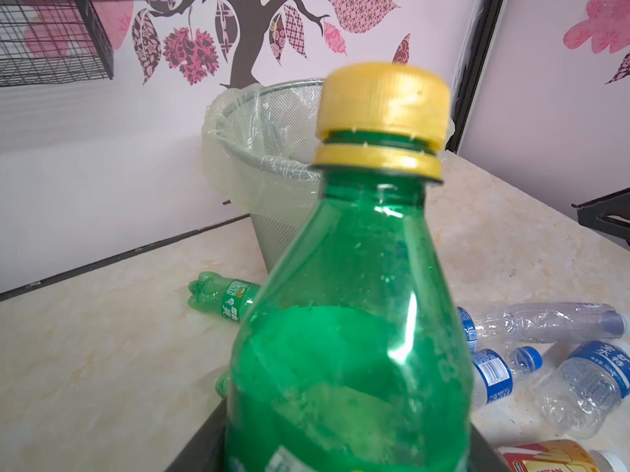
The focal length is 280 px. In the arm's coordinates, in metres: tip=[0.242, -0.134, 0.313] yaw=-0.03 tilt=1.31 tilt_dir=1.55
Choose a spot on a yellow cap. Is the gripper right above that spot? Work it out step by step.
Yellow cap: pixel (390, 98)
Where the gripper would land: below the image
Gap right in the image ≈ 0.015 m
Gap up in the image ≈ 0.027 m
Image right, in the arm's axes = (cos(yaw), sin(yaw)) = (cos(-0.03), sin(-0.03)) = (1.000, -0.030)
Image up, in the arm's axes = (-sin(yaw), cos(yaw)) = (0.030, 1.000)
Move = gap right × image right + gap up × image up = 0.015 × (1.000, -0.030) + 0.027 × (0.030, 1.000) = (0.016, 0.027) m
New position = tip + move = (0.242, -0.134) + (0.016, 0.027) = (0.258, -0.107) m
Distance to move = √(0.016² + 0.027²) = 0.031 m
Lined up (within 0.02 m)? 0.031 ≥ 0.02, so no
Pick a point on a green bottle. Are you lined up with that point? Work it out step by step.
Green bottle: pixel (225, 296)
Where the gripper would land: below the image
Gap right in the image ≈ -0.167 m
Gap up in the image ≈ 0.234 m
Image right, in the arm's axes = (cos(yaw), sin(yaw)) = (cos(-0.03), sin(-0.03)) = (1.000, -0.030)
Image up, in the arm's axes = (-sin(yaw), cos(yaw)) = (0.030, 1.000)
Move = gap right × image right + gap up × image up = -0.167 × (1.000, -0.030) + 0.234 × (0.030, 1.000) = (-0.160, 0.239) m
New position = tip + move = (0.242, -0.134) + (-0.160, 0.239) = (0.082, 0.105) m
Distance to move = √((-0.160)² + 0.239²) = 0.288 m
Lined up (within 0.02 m)? 0.288 ≥ 0.02, so no
